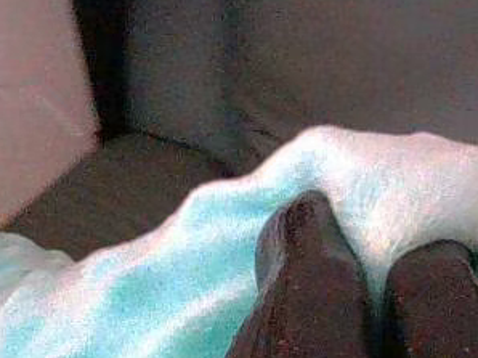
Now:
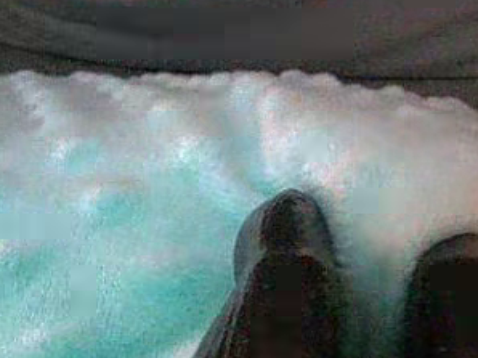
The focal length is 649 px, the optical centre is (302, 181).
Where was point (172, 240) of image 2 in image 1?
moved
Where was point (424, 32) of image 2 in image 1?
out of view
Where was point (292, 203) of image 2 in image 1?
on the gripper
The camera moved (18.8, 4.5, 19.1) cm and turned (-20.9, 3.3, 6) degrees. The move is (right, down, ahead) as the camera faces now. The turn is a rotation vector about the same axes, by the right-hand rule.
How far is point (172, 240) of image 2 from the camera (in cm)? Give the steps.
Match in image 1: it moved, so can't triangulate
Depth ≈ 11.0 cm
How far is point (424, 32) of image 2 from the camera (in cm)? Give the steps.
Match in image 1: out of view, so can't triangulate
Depth ≈ 43.6 cm
